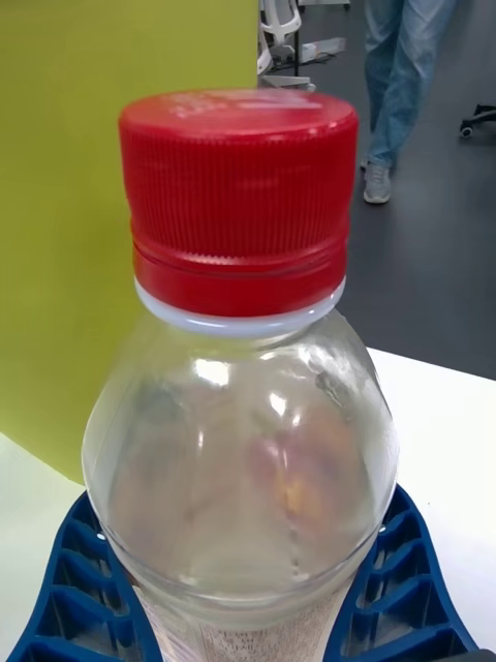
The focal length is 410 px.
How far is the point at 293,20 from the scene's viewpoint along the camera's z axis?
2265 millimetres

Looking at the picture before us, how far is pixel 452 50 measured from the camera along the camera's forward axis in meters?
3.159

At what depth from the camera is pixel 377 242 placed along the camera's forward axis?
1579 millimetres

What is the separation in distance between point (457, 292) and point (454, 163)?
944 millimetres

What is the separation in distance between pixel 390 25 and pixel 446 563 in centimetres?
197.1

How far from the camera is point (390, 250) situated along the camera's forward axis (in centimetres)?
153.7

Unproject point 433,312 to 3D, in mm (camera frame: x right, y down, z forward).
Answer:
(610, -69, 1300)

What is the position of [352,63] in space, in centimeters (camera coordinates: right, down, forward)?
(85.5, -211.7, 313.8)

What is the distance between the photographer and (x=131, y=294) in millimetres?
129

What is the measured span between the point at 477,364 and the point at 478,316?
0.207 meters

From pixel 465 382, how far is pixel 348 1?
586.8 centimetres

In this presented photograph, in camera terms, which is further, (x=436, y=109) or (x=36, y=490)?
(x=436, y=109)

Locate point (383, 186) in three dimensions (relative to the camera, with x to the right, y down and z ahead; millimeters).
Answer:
(606, -638, 1746)

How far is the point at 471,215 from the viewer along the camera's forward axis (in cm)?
164.8

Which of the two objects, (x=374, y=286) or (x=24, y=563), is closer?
(x=24, y=563)

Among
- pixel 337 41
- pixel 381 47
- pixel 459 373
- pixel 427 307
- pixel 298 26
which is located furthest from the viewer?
pixel 337 41

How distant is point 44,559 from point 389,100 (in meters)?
1.901

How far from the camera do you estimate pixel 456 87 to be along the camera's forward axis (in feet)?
8.575

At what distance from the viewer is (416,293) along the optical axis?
137.0 centimetres

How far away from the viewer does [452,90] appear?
257.7cm

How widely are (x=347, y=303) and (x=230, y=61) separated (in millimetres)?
1299

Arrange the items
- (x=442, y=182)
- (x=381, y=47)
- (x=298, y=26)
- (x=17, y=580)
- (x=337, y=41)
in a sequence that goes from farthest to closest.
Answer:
(x=337, y=41) > (x=298, y=26) > (x=442, y=182) > (x=381, y=47) > (x=17, y=580)

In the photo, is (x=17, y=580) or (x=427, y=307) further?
(x=427, y=307)
